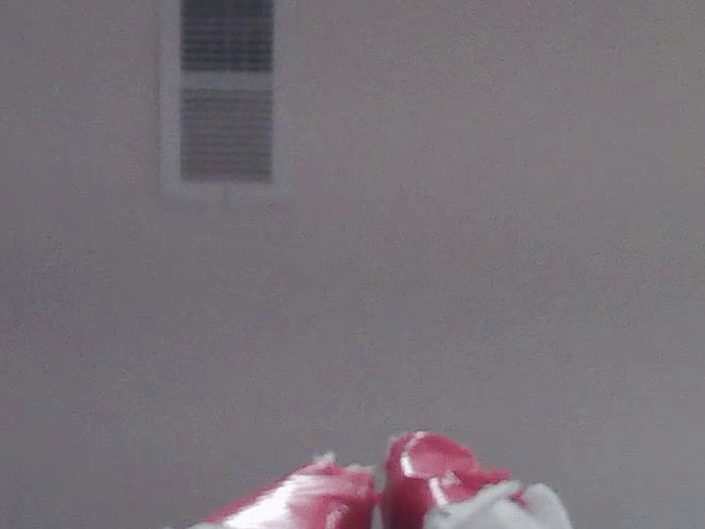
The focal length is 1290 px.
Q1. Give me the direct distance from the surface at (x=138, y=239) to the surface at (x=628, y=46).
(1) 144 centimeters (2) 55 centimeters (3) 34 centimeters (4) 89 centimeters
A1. (2)

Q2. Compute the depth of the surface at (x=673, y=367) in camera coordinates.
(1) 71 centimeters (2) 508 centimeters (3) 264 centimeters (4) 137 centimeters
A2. (4)

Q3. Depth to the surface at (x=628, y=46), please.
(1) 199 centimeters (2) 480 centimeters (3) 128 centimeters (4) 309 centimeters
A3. (3)

